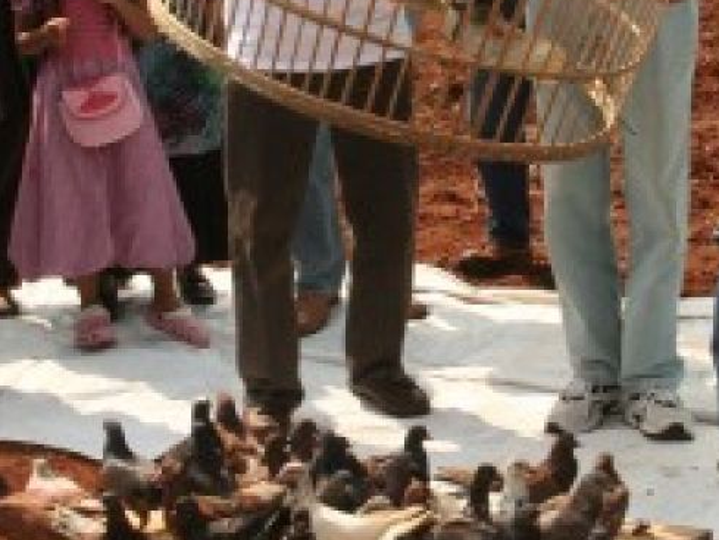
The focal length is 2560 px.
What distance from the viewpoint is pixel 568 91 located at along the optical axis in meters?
6.24

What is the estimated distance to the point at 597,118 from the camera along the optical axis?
6.12 metres

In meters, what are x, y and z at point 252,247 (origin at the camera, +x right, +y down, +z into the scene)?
(-0.28, -0.06, 6.72)

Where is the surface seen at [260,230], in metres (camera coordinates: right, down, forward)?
(-0.26, -0.10, 6.70)

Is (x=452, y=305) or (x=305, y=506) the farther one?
(x=452, y=305)

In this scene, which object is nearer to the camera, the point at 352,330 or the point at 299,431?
the point at 299,431

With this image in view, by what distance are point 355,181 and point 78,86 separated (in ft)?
4.80

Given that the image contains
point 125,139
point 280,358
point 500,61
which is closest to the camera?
point 500,61

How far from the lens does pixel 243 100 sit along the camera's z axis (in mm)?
6621

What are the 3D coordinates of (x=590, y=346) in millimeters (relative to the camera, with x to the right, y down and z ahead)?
(628, 209, 6968)

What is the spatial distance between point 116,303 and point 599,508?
3.08 metres

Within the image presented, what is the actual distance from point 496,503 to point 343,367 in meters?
1.75

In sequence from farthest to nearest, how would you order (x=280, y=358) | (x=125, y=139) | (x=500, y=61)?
(x=125, y=139) > (x=280, y=358) > (x=500, y=61)

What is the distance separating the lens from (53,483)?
236 inches

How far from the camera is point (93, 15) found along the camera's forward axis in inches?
315

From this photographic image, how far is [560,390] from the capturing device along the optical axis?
24.4 feet

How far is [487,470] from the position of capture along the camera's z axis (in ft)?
18.9

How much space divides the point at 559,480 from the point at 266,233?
1.21 metres

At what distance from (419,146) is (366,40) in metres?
0.26

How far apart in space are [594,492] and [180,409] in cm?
207

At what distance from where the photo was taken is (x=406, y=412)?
7211 millimetres

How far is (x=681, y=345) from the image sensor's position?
7.89 metres

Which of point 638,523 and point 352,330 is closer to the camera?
point 638,523
